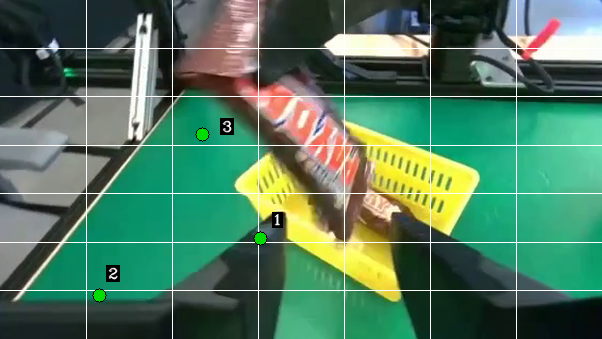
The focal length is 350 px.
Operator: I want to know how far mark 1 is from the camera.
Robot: 0.083 meters
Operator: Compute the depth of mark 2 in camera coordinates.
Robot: 0.276 meters
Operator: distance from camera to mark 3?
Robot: 0.419 meters
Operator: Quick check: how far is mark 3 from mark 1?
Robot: 0.357 meters
